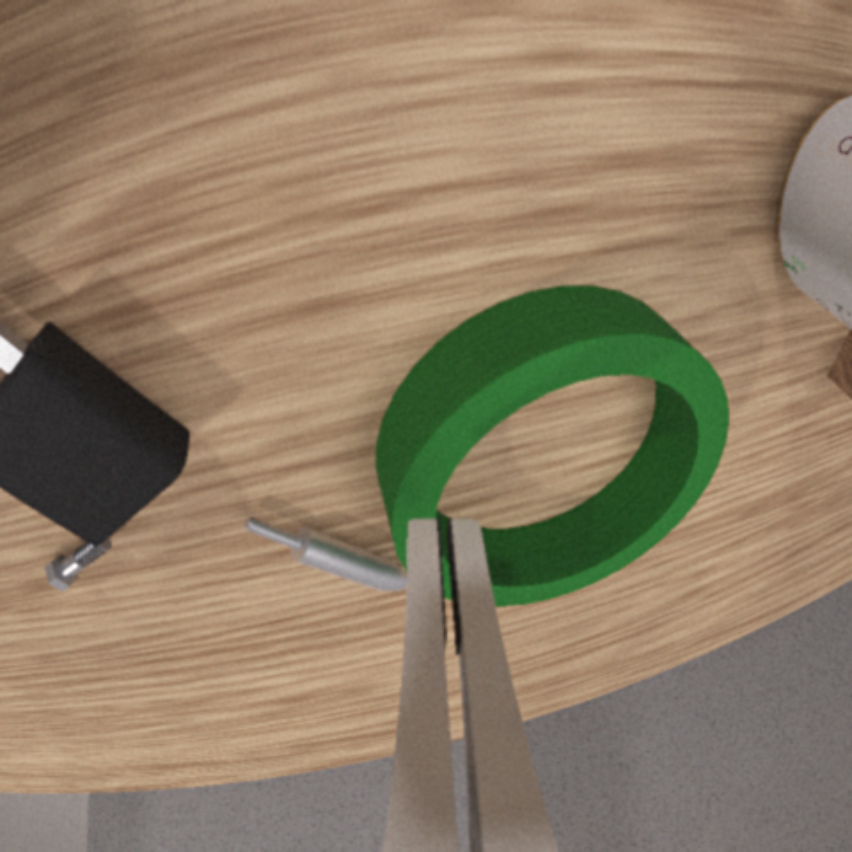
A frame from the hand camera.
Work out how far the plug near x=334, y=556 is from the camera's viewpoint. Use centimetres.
Measured from the camera, the plug near x=334, y=556 is 16.3 centimeters away.
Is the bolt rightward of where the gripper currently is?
No
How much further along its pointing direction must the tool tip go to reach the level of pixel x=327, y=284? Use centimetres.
The forward offset of pixel x=327, y=284 from the gripper's fingertips along the gripper's pointing direction is 3.3 centimeters.
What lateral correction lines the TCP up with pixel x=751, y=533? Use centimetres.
The lateral offset of pixel x=751, y=533 from the gripper fingertips is 15.6 centimeters right.
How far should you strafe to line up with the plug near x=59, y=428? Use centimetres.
Lining my fingers up with the plug near x=59, y=428 takes a sideways move of 8.0 centimeters left.
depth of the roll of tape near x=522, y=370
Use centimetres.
The photo places the roll of tape at a depth of 11.5 centimeters.
